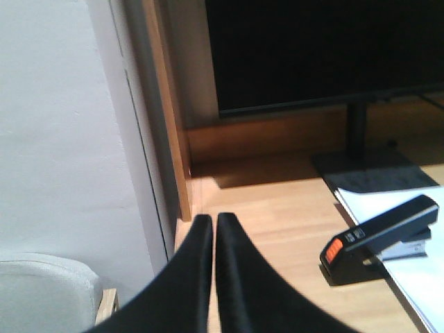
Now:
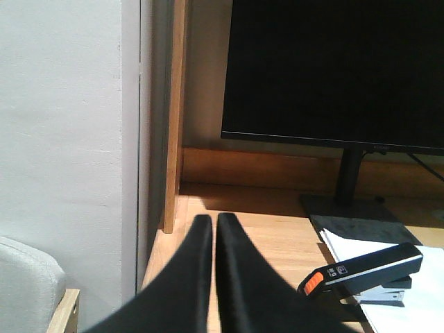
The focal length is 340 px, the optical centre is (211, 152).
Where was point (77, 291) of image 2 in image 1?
[113, 290]
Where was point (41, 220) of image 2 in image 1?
[65, 232]
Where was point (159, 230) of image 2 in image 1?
[178, 219]
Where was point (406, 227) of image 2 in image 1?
[422, 169]
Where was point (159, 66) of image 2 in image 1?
[145, 54]
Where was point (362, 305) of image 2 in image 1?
[385, 263]
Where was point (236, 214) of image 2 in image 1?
[250, 188]
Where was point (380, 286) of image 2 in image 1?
[400, 242]
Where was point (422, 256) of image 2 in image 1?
[437, 207]
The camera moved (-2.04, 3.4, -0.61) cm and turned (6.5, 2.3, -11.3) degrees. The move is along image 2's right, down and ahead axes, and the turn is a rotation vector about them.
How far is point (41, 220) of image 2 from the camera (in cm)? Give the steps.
In image 1: (65, 232)
Lens distortion: small
Without the rotation = (65, 232) rotated by (-6.5, -2.3, 11.3) degrees = (27, 242)
Disparity in y = 242 - 220 = 22 px
Pixels from centre = 242 - 152 = 90 px
Depth = (focal length · move down - pixels from centre · move ahead) / disparity = (340 · 3.4 - 90 · (-0.61)) / 22 = (1156 - (-54.9)) / 22 = 1210.9 / 22 = 55.0 cm
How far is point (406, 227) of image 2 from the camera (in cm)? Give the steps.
In image 1: (422, 169)
Lens distortion: small
Without the rotation = (422, 169) rotated by (-6.5, -2.3, 11.3) degrees = (396, 247)
Disparity in y = 247 - 227 = 20 px
Pixels from centre = 247 - 152 = 95 px
Depth = (focal length · move down - pixels from centre · move ahead) / disparity = (340 · 3.4 - 95 · (-0.61)) / 20 = (1156 - (-57.95)) / 20 = 1213.95 / 20 = 60.7 cm
